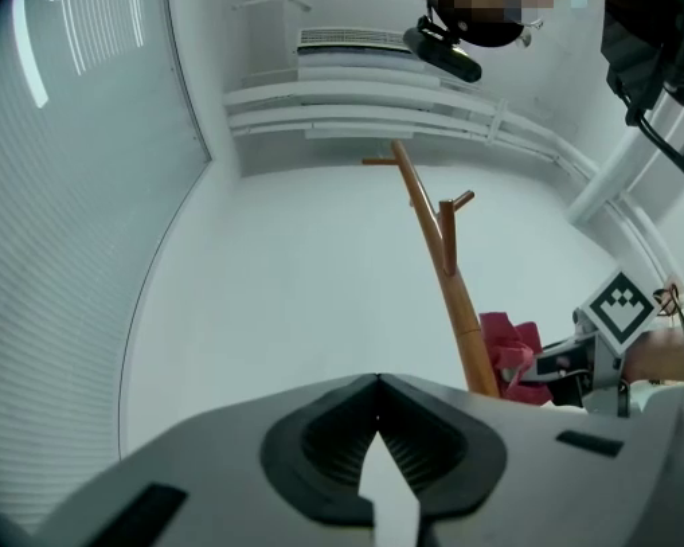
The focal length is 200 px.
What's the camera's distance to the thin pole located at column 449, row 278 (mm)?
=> around 225 mm
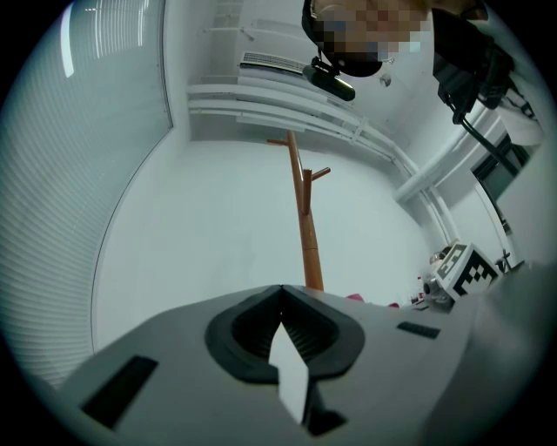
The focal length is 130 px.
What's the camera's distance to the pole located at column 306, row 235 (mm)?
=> around 239 mm
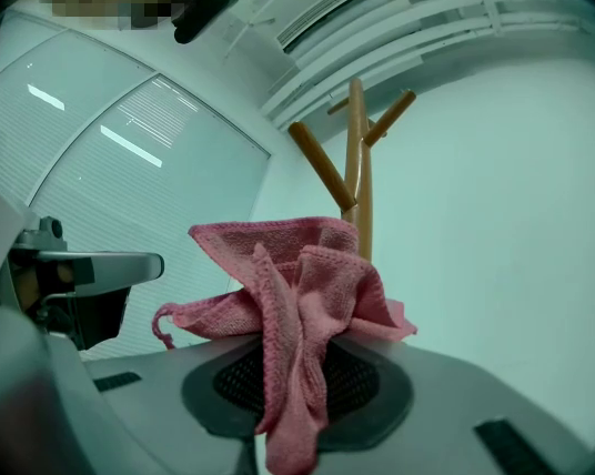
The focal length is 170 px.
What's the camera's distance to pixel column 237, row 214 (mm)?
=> around 926 mm
